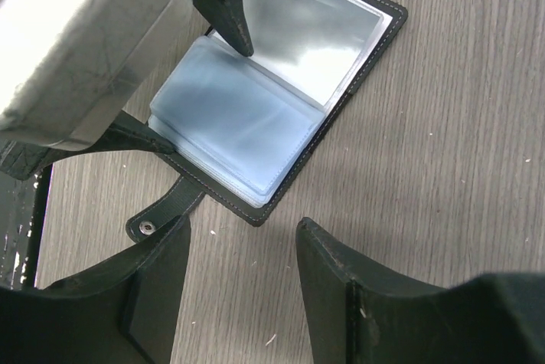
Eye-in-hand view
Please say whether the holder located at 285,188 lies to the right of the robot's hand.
yes
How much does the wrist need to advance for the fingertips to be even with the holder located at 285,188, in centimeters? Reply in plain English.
Roughly 4.8 cm ahead of the tips.
